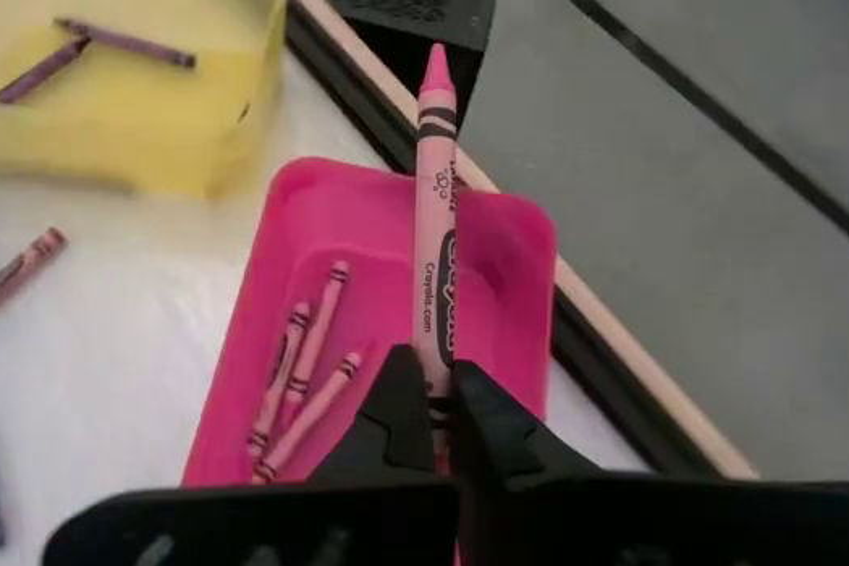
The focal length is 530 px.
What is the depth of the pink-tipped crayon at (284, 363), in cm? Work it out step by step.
Real span: about 7.8 cm
Edge pixels: (253, 457), (305, 301)
Span in the image = sqrt((305 - 253)^2 + (457 - 301)^2) = 164 px
Distance from the camera = focal length * real span / span in the image = 530 * 7.8 / 164 = 25.2 cm
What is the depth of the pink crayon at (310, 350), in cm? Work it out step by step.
Real span: about 8.9 cm
Edge pixels: (283, 428), (342, 260)
Span in the image = sqrt((342 - 283)^2 + (428 - 260)^2) = 178 px
Distance from the camera = focal length * real span / span in the image = 530 * 8.9 / 178 = 26.5 cm
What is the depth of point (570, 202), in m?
1.33
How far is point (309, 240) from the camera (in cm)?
27.7
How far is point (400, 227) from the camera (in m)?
0.27
